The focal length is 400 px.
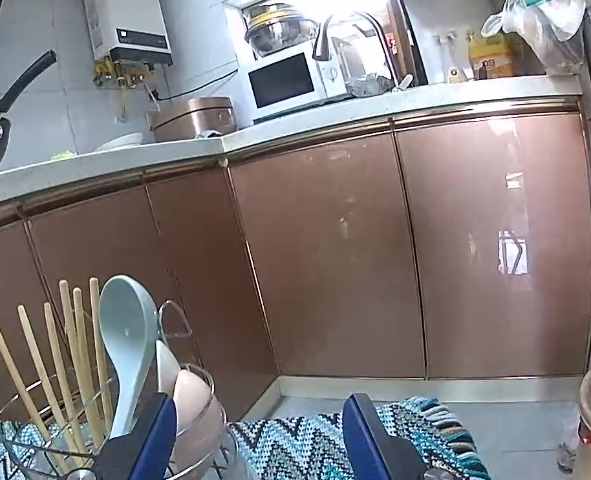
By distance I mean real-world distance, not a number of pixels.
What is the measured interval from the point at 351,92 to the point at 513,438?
1.186m

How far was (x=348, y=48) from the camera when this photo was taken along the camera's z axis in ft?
4.296

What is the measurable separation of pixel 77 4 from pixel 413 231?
4.936ft

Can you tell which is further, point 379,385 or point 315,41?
point 315,41

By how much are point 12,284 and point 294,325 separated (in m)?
0.759

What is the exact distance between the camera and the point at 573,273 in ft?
2.478

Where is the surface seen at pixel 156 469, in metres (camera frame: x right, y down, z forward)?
(-0.034, 0.055, 0.081)

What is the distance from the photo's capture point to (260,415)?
104.1 cm

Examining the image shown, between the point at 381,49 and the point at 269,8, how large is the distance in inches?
18.91

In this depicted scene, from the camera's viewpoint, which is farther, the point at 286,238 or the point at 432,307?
the point at 286,238

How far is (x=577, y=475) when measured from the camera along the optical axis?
46.1cm

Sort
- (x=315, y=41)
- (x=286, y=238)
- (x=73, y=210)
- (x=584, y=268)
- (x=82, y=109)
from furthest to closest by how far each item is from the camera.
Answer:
(x=82, y=109) > (x=315, y=41) > (x=286, y=238) > (x=584, y=268) > (x=73, y=210)

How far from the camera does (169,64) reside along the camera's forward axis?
1.528 m

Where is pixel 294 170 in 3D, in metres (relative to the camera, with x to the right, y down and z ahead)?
(-0.001, -0.171, 0.969)

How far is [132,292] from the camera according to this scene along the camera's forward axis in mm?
186

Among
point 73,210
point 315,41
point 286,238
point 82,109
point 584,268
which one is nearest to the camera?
point 73,210

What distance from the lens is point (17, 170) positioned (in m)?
0.496

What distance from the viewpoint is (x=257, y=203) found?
103.2cm

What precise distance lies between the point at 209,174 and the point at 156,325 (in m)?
0.829

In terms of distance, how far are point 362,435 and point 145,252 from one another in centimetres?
72.5

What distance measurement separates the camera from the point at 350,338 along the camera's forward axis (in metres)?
1.029

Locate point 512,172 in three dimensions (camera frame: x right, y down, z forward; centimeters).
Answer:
(47.3, -16.2, 76.9)

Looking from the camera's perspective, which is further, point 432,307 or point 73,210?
point 432,307
